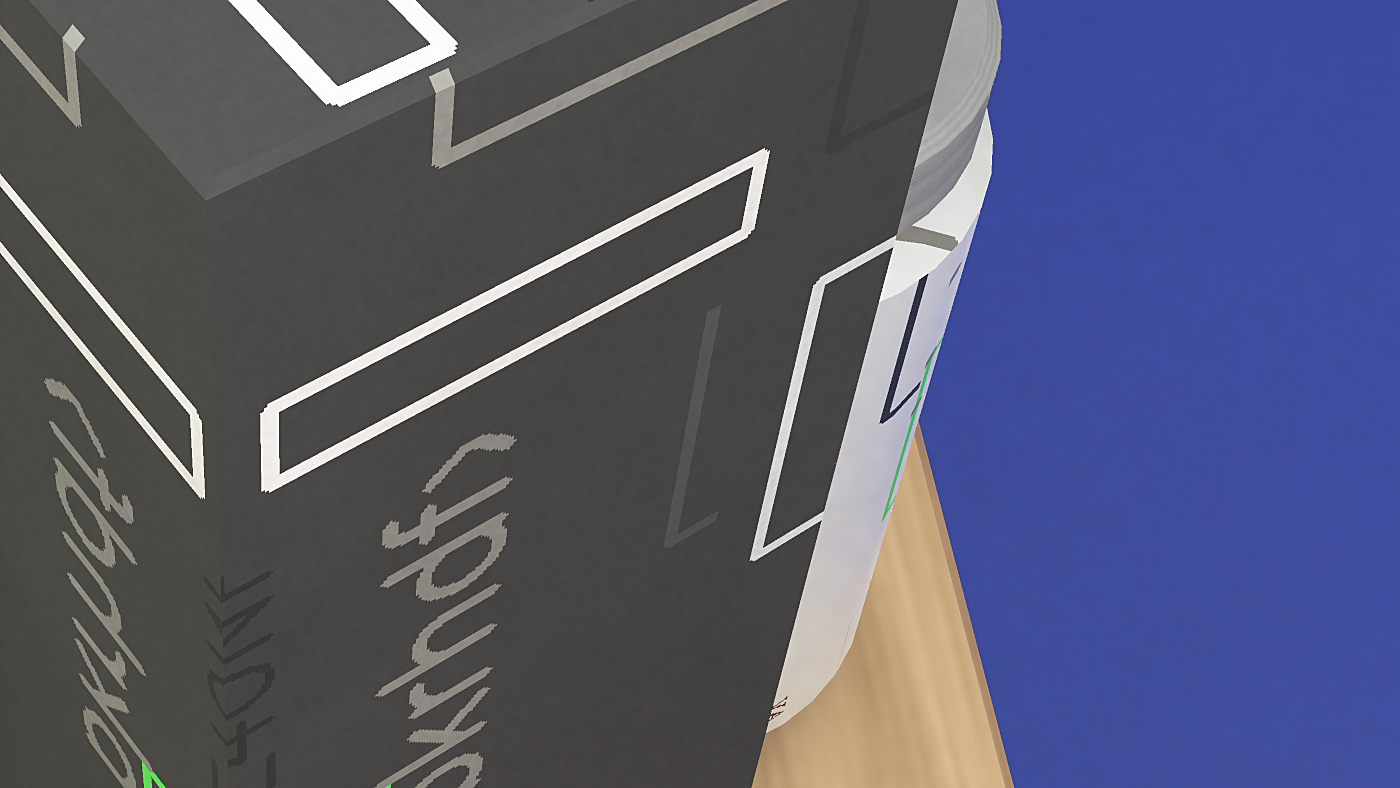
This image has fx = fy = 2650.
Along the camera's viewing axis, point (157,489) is 0.195 meters out.
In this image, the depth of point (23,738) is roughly 0.268 meters.
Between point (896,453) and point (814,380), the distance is 0.102 meters.
